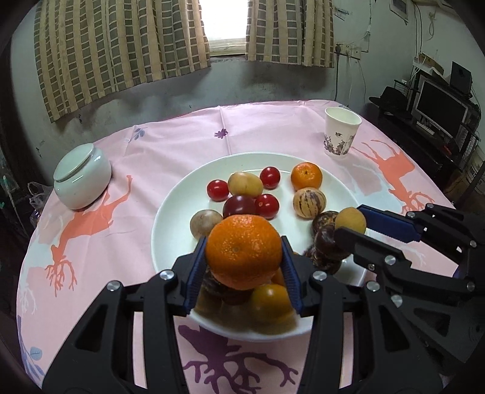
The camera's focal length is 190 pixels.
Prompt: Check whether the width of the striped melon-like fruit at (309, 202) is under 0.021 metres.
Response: No.

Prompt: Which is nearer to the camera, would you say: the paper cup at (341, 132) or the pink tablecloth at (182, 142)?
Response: paper cup

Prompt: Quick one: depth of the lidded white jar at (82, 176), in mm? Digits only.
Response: 235

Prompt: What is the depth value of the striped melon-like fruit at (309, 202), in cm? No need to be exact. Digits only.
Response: 21

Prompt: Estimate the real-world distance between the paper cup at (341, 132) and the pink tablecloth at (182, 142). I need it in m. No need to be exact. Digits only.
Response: 0.31

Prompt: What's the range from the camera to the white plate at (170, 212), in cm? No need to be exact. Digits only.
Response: 22

